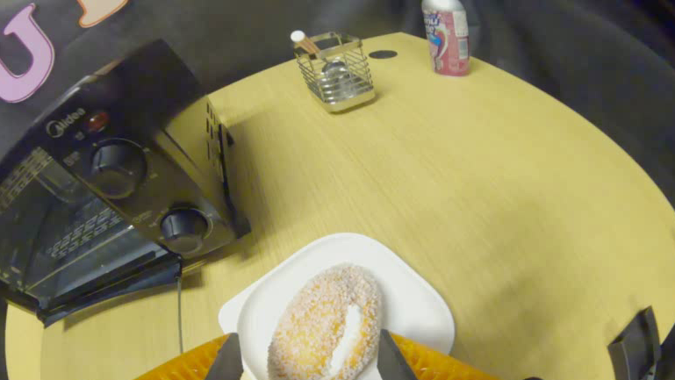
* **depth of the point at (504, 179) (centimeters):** 23.3
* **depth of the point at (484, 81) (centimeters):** 36.4
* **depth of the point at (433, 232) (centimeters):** 21.3
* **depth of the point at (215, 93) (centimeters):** 53.6
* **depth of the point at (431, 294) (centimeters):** 17.1
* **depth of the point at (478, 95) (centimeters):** 33.8
